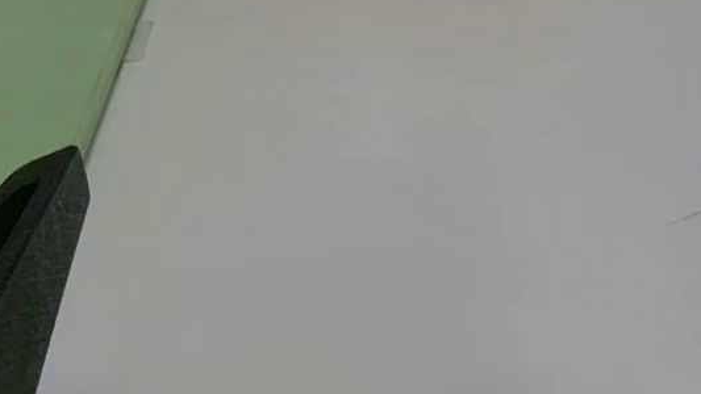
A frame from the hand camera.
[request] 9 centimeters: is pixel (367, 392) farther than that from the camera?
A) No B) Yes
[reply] B
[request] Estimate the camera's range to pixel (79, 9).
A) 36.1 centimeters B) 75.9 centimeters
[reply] A
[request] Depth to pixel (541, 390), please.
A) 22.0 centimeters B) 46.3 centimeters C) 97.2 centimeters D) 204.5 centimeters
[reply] A
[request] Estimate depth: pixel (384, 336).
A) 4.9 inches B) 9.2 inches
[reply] B
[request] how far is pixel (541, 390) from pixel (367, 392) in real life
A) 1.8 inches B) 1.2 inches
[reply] A
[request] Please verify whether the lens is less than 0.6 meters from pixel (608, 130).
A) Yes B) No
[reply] A
